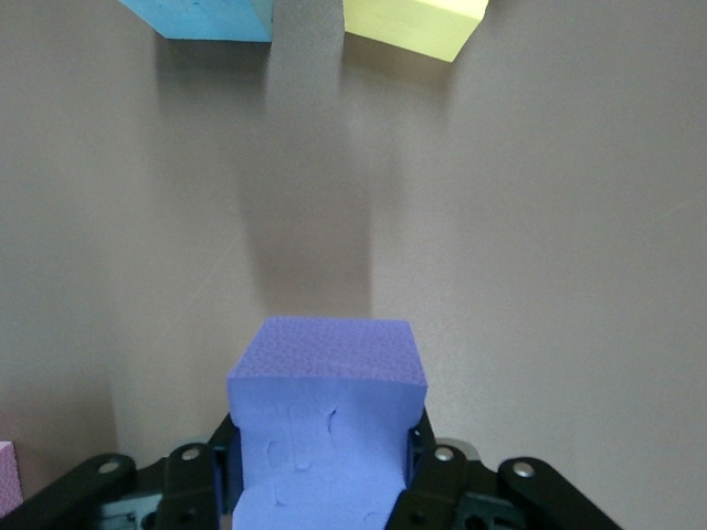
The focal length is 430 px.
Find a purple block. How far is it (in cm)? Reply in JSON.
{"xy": [327, 391], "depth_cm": 12.7}
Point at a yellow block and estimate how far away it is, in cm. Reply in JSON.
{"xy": [433, 28], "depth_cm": 20.1}
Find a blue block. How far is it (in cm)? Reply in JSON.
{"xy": [175, 19], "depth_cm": 20.7}
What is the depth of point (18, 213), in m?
0.25
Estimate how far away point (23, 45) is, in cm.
23.6
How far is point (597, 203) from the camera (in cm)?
25.1
